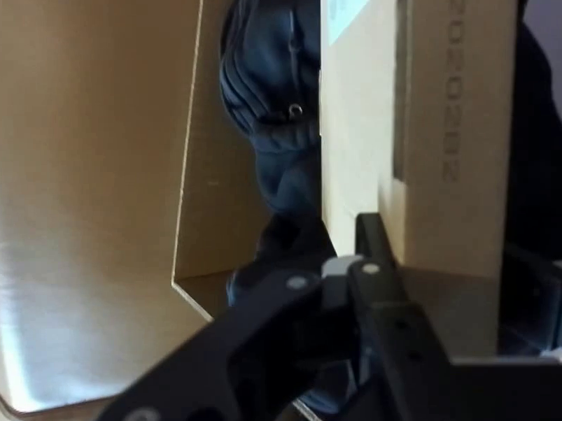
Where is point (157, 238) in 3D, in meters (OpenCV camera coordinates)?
(-0.131, 0.030, 0.569)

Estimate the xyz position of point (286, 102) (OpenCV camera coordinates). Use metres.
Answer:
(0.005, -0.096, 0.452)

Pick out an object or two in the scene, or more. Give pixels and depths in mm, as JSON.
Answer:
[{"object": "brown cardboard box", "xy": [218, 187], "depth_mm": 536}, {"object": "thick tan-brown carton", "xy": [467, 89], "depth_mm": 118}]

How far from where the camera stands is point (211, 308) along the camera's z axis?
515 mm

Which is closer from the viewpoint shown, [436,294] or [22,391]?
[436,294]

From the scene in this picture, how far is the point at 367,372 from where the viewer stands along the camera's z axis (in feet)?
0.315

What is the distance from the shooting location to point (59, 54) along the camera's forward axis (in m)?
0.474

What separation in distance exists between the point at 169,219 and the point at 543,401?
19.88 inches

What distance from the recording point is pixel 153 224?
0.561 metres

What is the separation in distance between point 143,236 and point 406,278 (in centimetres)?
47.2

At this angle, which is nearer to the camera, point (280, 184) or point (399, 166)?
point (399, 166)

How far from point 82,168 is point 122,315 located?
0.590ft

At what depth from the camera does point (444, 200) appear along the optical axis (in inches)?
4.85

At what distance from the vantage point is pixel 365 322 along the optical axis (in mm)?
101

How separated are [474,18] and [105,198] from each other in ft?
1.575

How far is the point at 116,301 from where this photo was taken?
1.948ft

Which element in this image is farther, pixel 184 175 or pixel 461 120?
pixel 184 175

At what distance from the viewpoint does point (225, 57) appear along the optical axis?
0.456 metres
